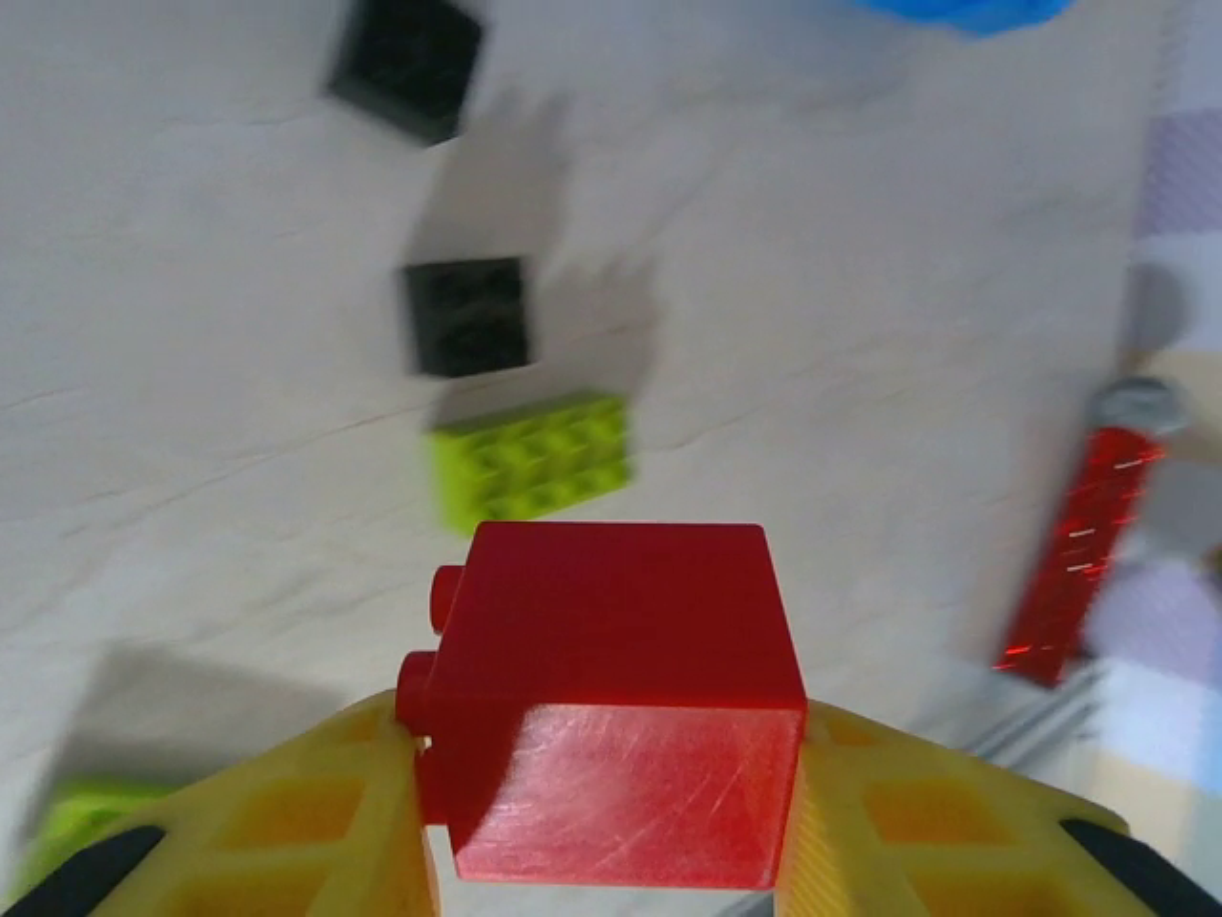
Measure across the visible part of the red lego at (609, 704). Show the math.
Actual size ~ 4.2 cm
Endpoints: (397, 700), (806, 708)
Size in the image = sqrt((806 - 397)**2 + (708 - 700)**2) = 409 px
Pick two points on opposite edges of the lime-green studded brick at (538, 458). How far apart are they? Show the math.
Actual size ~ 6.1 cm
Endpoints: (439, 484), (626, 437)
Size in the image = sqrt((626 - 439)**2 + (484 - 437)**2) = 193 px
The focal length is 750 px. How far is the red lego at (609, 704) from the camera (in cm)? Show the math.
Depth = focal length * actual size / size in the image = 750 * 4.2 / 409 = 7.7 cm
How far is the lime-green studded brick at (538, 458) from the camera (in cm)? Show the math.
Depth = focal length * actual size / size in the image = 750 * 6.1 / 193 = 23.7 cm
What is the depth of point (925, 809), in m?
0.070
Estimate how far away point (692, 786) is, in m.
0.077
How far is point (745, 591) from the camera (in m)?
0.089
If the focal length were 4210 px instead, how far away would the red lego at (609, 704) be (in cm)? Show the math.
Depth = focal length * actual size / size in the image = 4210 * 4.2 / 409 = 43.2 cm
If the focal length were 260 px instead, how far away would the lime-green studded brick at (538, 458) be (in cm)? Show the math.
Depth = focal length * actual size / size in the image = 260 * 6.1 / 193 = 8.2 cm
